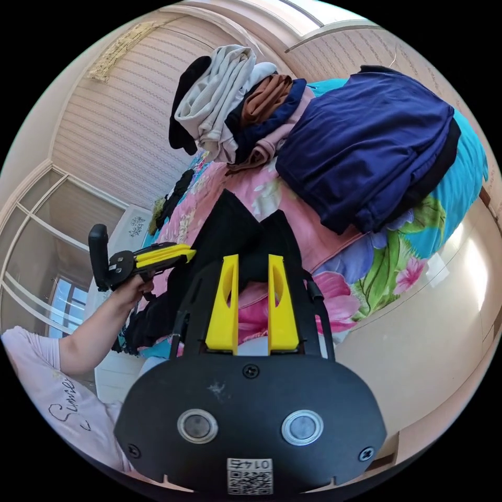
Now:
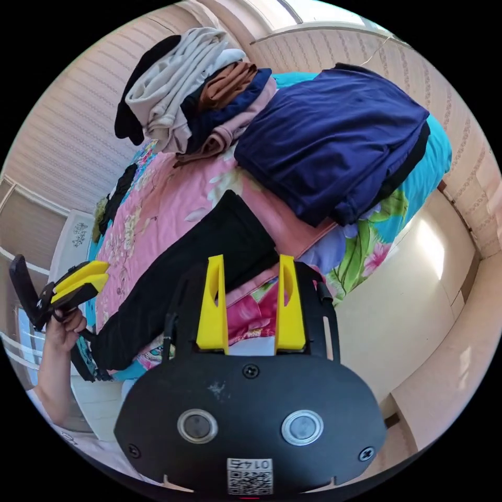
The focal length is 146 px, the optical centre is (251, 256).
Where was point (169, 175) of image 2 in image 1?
[221, 182]
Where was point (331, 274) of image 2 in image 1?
[356, 285]
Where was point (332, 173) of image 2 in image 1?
[355, 181]
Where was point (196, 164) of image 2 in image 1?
[245, 173]
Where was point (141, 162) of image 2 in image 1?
[198, 168]
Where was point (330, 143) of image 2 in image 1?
[356, 151]
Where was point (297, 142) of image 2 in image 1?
[326, 152]
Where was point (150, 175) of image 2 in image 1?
[204, 181]
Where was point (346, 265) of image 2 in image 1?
[372, 277]
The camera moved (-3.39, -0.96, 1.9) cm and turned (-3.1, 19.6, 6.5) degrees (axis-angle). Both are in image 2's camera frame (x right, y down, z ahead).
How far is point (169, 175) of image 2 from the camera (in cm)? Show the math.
In image 1: (221, 182)
Lens distortion: too large to triangulate
Depth ≈ 45.3 cm
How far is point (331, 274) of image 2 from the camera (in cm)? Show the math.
In image 1: (356, 285)
Lens distortion: too large to triangulate
Depth ≈ 19.5 cm
